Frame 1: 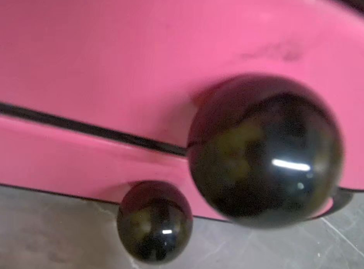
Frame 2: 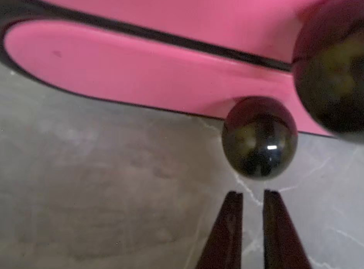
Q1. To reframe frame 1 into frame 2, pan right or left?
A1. left

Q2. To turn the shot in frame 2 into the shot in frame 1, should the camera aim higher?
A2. yes

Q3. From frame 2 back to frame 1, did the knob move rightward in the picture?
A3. no

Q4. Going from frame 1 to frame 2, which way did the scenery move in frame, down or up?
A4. up

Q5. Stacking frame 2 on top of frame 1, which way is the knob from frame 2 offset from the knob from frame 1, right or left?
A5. right

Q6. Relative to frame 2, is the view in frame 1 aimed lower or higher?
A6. higher

